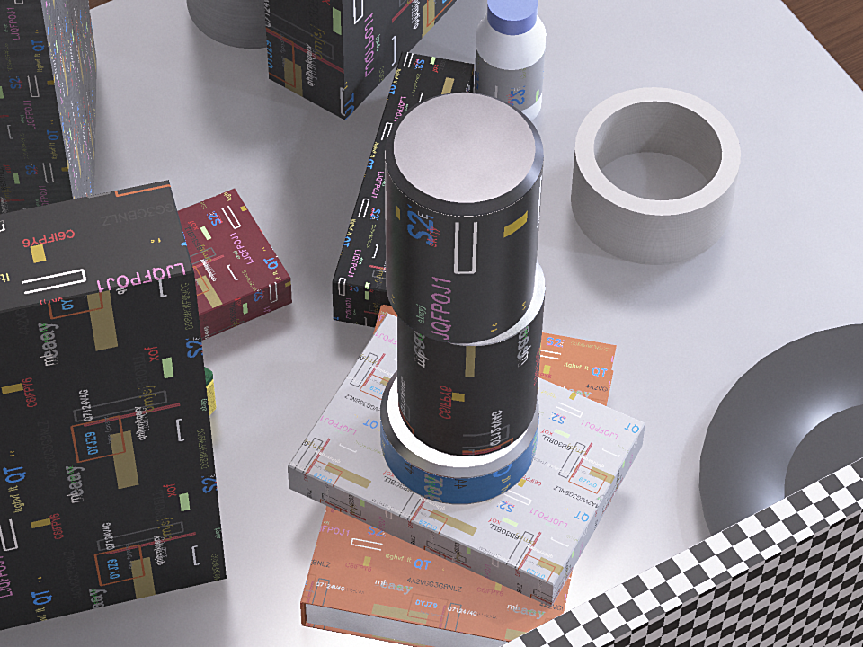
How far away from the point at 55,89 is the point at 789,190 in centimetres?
47.3

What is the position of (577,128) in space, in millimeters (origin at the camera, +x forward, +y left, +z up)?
(1627, -90, 121)

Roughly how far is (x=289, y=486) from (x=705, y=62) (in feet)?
1.378

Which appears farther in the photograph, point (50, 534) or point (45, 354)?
point (50, 534)

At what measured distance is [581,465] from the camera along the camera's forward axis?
4.666ft

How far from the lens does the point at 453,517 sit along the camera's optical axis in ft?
4.601

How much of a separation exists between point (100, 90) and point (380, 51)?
178mm

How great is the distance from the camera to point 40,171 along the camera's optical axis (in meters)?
1.428

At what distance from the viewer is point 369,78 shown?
1627 millimetres

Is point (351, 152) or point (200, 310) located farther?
point (351, 152)

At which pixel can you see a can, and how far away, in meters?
(462, 216), 1.204 meters

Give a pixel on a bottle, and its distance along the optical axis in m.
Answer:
(511,54), 1.573 m

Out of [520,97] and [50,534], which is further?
[520,97]

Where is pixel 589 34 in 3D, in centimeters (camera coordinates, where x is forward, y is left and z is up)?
(167.2, -10.0, 18.4)

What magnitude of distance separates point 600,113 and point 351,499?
12.05 inches

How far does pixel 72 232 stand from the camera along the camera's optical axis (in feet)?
4.008

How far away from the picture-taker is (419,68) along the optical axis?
160.3 cm

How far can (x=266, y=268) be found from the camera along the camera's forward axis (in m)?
1.528

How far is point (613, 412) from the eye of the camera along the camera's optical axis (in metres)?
1.442
